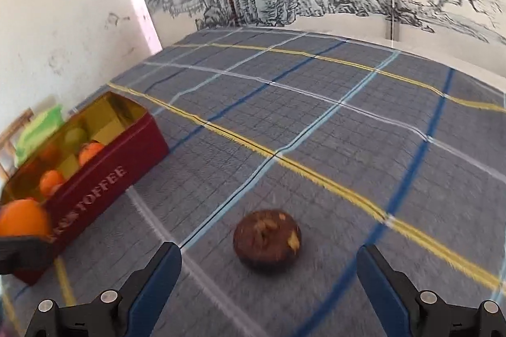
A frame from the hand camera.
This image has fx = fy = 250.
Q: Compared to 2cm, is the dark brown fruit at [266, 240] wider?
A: yes
